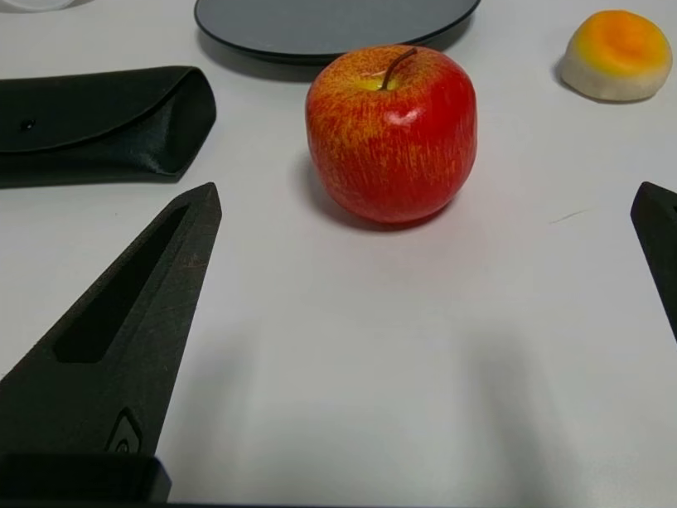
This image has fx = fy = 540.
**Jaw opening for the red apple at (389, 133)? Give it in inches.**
2.9 in

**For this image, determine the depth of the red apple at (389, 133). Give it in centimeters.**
21.9 cm

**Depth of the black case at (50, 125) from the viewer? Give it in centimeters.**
29.7 cm

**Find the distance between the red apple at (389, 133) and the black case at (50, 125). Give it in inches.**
8.0 in

